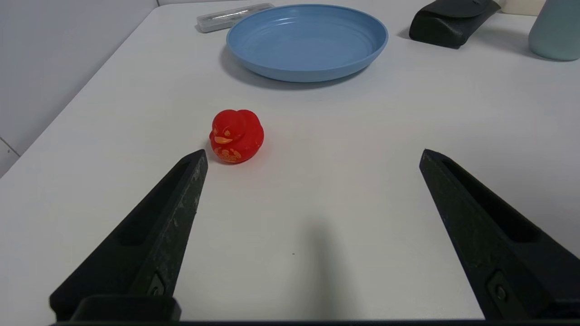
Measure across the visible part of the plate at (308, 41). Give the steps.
Actual size ~ 19.4 cm
Opposite edges: (225, 43), (386, 43)
Size in the image = 386 - 225 = 161 px
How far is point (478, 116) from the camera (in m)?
0.28
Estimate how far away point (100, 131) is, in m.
0.29
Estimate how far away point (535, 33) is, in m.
0.35
